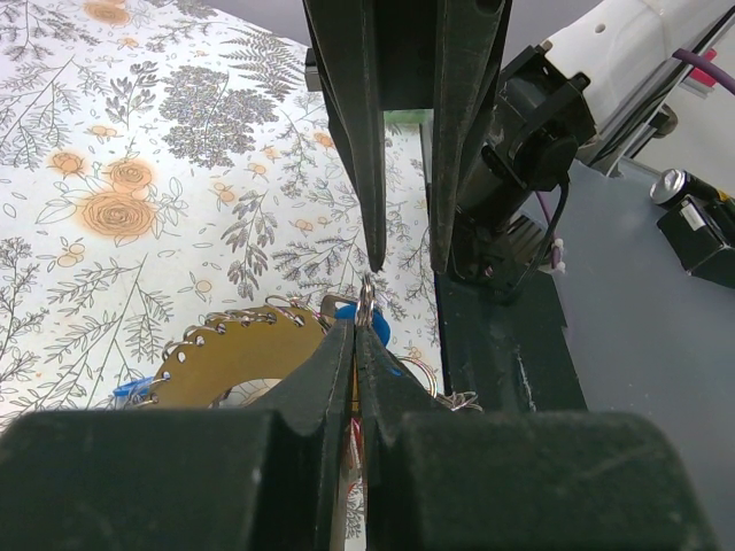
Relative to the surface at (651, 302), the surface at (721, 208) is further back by 88 mm.
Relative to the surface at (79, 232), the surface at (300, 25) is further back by 296 mm.
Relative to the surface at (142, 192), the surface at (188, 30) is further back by 166 mm.
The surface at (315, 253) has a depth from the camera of 338 mm.
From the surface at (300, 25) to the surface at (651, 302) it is 531 mm.
